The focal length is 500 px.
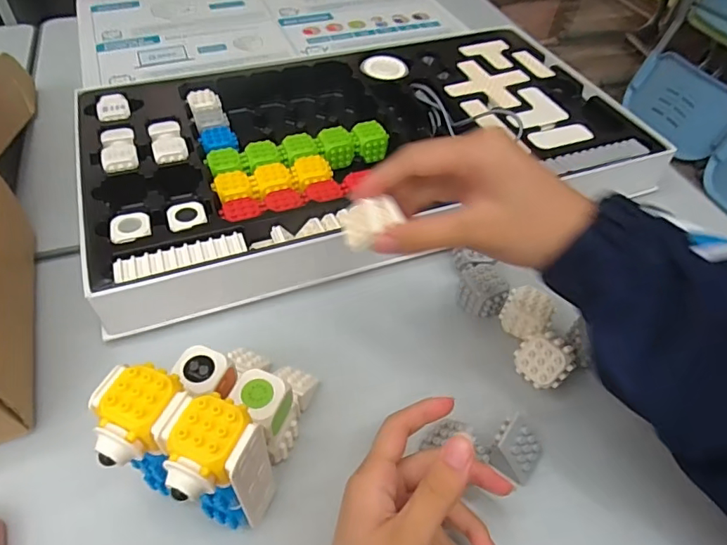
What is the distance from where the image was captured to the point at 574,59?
7.133 ft

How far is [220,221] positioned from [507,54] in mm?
423

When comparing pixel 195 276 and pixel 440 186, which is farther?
pixel 195 276

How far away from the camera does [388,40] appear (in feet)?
2.305

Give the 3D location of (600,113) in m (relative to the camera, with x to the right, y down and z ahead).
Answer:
(0.254, -0.171, 0.542)

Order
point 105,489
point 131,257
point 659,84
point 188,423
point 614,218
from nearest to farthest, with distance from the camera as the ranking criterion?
point 188,423
point 614,218
point 105,489
point 131,257
point 659,84

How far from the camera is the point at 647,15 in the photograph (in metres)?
2.245

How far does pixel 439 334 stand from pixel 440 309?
2.3 centimetres

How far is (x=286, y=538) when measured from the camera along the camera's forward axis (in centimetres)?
29.6

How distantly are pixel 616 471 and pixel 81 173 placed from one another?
479mm

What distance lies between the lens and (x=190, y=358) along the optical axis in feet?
0.978

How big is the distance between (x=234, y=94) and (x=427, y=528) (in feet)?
1.593

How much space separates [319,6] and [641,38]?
1.936m

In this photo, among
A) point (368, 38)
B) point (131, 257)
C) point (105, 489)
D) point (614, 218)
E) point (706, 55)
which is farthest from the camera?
point (706, 55)

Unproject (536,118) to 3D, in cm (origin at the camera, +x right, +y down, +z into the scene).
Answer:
(18.6, -16.6, 54.0)

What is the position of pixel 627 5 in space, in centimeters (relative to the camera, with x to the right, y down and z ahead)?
(122.7, -124.1, 234.4)

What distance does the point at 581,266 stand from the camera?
263 millimetres

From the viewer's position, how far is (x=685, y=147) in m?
1.572

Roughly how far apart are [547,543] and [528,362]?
11.6 centimetres

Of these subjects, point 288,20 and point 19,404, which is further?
point 288,20

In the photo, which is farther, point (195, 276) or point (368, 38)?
point (368, 38)

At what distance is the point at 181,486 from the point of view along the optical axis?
0.225m

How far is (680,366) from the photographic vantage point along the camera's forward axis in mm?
245
